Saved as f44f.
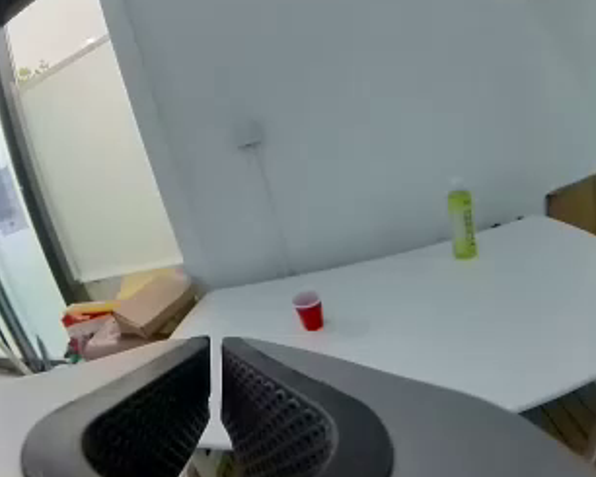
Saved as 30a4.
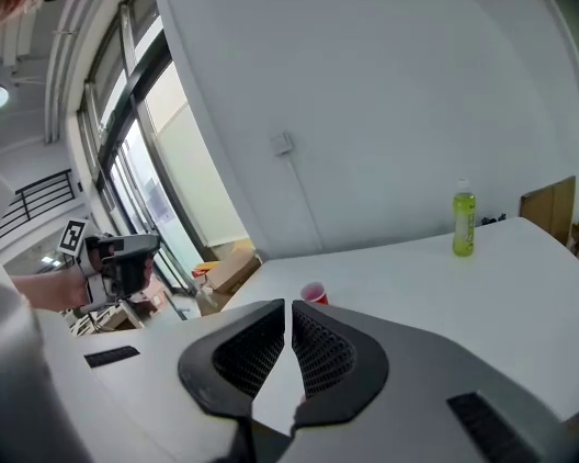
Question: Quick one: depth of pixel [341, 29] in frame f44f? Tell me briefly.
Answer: Roughly 80 centimeters.

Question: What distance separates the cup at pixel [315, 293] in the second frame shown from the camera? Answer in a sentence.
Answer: The camera is 43 centimeters from the cup at pixel [315, 293] in the second frame shown.

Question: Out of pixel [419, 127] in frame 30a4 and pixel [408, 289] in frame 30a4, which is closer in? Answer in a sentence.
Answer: Pixel [408, 289] in frame 30a4 is nearer.

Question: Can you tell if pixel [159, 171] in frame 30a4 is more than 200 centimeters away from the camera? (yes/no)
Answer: No

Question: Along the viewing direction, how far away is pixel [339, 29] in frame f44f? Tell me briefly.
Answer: 80 centimeters.

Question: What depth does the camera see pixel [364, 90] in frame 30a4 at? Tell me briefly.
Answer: 44 centimeters.

